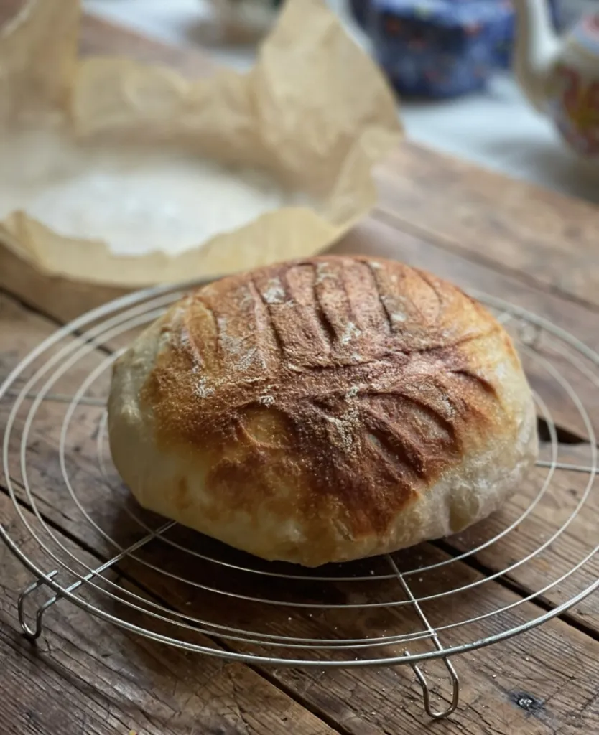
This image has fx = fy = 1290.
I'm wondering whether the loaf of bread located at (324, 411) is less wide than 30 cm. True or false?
True

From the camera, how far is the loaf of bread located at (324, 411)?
63 cm

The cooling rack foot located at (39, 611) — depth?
61 cm

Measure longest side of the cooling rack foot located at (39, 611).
3 cm

